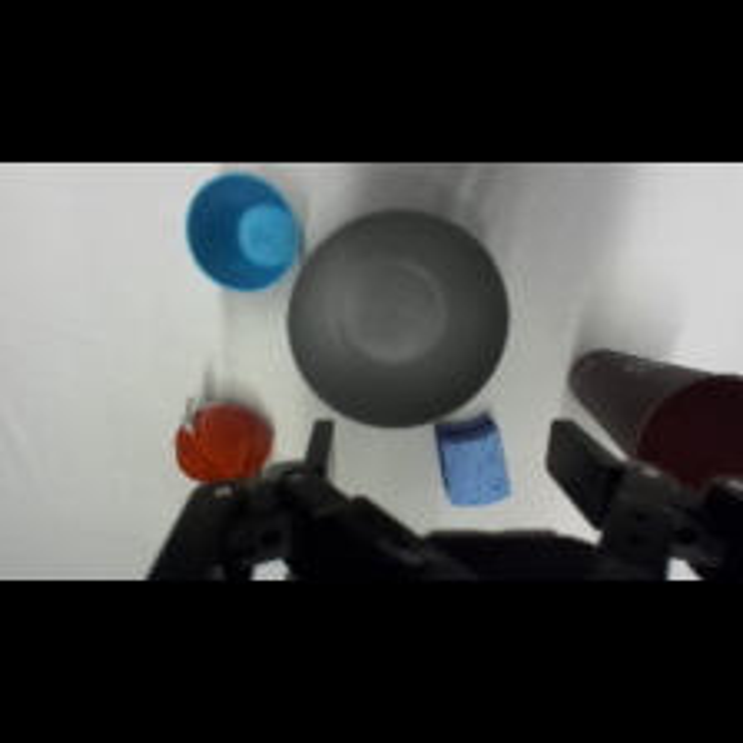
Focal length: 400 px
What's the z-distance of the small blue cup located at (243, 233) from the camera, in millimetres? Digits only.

362

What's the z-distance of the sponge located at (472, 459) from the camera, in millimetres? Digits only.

378

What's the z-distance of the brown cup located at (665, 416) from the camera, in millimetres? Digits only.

336

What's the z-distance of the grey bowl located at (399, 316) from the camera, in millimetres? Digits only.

379

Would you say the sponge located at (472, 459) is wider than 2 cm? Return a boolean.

true

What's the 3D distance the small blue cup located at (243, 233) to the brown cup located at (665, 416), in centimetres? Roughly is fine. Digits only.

40

